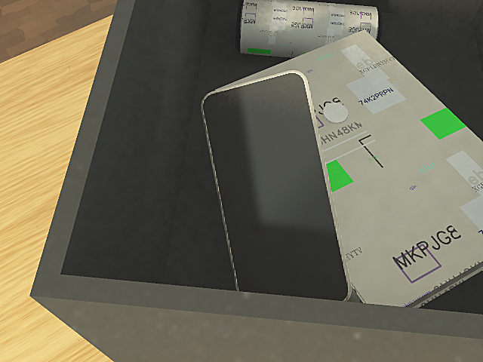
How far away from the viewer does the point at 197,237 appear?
40.9 centimetres

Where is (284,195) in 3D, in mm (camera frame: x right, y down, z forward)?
(26, 9, 306)

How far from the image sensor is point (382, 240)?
316 mm

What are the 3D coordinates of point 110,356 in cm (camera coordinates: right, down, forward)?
(-7.1, 9.5, 27.0)

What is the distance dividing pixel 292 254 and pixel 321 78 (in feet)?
0.53

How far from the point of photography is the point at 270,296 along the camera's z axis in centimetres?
16.7

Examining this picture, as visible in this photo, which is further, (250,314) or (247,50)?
(247,50)

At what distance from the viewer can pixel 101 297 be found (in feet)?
0.54

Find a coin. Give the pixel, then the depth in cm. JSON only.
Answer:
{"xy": [335, 113], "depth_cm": 37.4}

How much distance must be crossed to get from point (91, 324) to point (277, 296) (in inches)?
3.17

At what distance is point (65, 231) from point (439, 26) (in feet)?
1.59

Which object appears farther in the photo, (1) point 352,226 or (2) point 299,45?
(2) point 299,45

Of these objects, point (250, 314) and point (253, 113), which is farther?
point (253, 113)

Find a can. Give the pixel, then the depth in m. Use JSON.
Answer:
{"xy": [299, 26], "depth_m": 0.455}

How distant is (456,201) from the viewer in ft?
1.08

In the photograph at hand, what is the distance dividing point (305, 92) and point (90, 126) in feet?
0.49

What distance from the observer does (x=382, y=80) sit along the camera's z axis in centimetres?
39.6

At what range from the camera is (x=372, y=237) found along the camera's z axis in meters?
0.32

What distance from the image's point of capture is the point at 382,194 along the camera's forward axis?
335 mm
